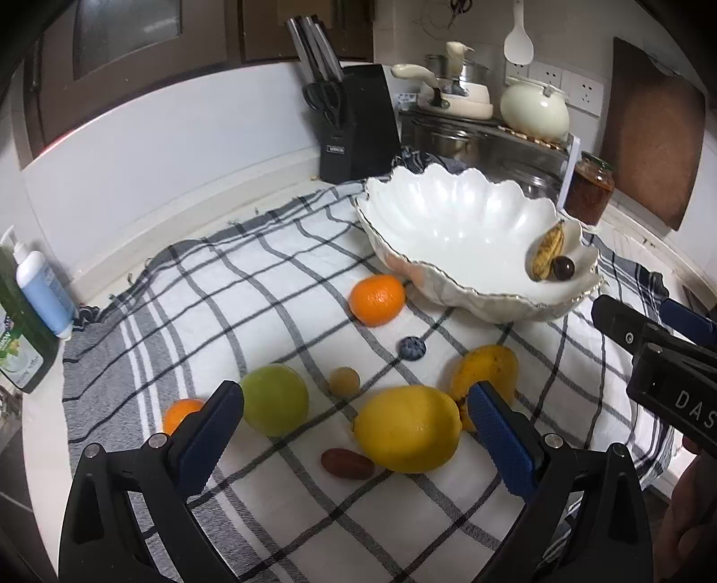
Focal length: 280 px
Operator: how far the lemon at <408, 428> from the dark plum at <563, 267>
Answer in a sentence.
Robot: The direct distance between the lemon at <408, 428> and the dark plum at <563, 267> works out to 25.6 cm.
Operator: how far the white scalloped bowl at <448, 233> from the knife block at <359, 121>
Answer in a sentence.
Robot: The direct distance between the white scalloped bowl at <448, 233> and the knife block at <359, 121> works out to 24.6 cm.
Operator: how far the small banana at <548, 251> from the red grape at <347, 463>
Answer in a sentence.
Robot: The direct distance between the small banana at <548, 251> and the red grape at <347, 463> works out to 30.2 cm.
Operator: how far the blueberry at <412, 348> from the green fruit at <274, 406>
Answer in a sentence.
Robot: The direct distance between the blueberry at <412, 348> and the green fruit at <274, 406> works out to 11.4 cm.
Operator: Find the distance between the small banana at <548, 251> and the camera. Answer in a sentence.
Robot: Relative to the camera, the small banana at <548, 251> sits at a depth of 26.2 cm.
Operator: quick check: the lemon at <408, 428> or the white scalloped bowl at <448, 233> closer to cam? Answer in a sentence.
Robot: Comparing the lemon at <408, 428> with the white scalloped bowl at <448, 233>, the nearer to the camera is the lemon.
